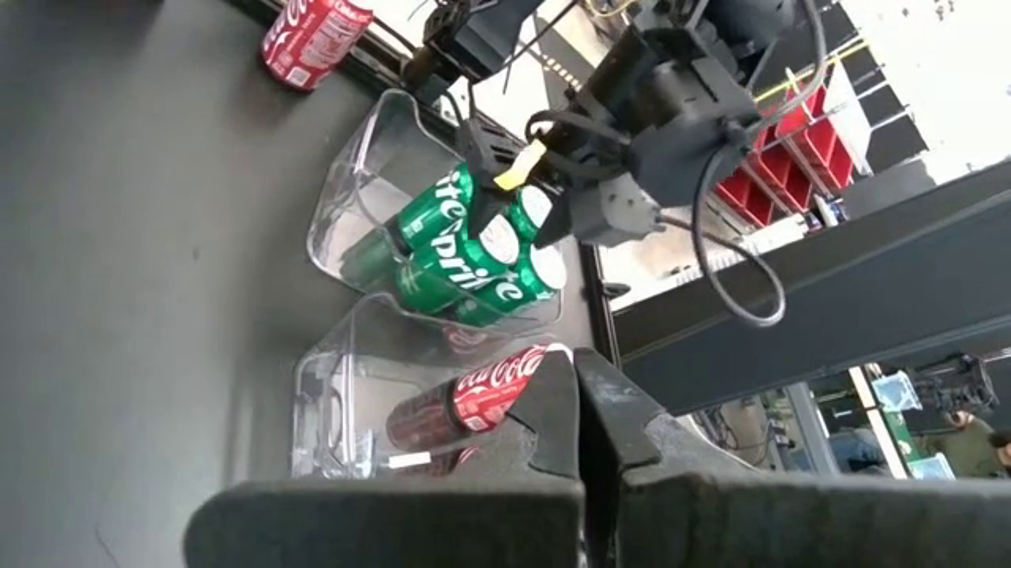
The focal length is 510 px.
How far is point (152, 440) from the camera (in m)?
0.326
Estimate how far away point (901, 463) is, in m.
2.468
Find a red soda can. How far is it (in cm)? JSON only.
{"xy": [318, 29], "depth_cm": 47.0}
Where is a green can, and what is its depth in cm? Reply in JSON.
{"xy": [539, 276], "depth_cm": 50.2}
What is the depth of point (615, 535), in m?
0.069
